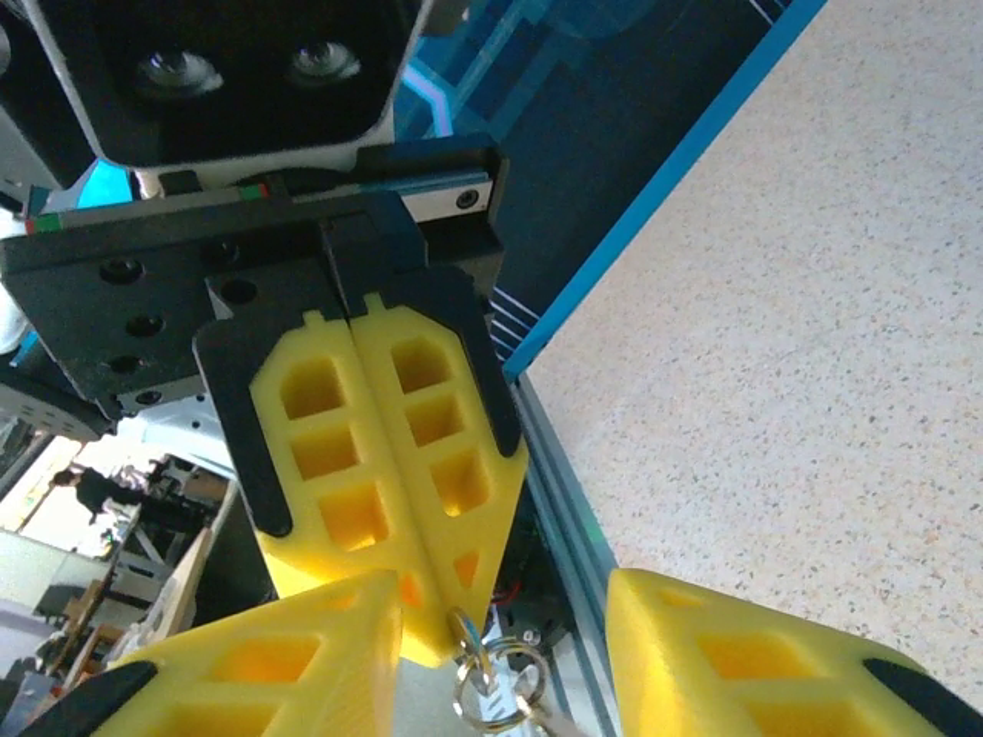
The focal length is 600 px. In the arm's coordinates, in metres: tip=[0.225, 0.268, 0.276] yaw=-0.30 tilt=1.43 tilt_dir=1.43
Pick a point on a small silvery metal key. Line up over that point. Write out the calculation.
Small silvery metal key: at (476, 671)
Where the gripper would land: below the image
Error right in the image: about -0.018 m
Error up in the image: about -0.002 m
Image right, in the arm's axes = (cos(yaw), sin(yaw)) = (cos(-0.30), sin(-0.30)) = (0.955, -0.296)
Image up, in the arm's axes = (-sin(yaw), cos(yaw)) = (0.296, 0.955)
Move = error right * image right + error up * image up = -0.018 * (0.955, -0.296) + (-0.002) * (0.296, 0.955) = (-0.018, 0.003) m
New position = tip + move = (0.225, 0.268) + (-0.018, 0.003) = (0.207, 0.271) m
Length of the move = sqrt((-0.018)^2 + 0.003^2) = 0.018 m
Lined up to begin with (within 0.02 m)? 0.018 < 0.02, so yes
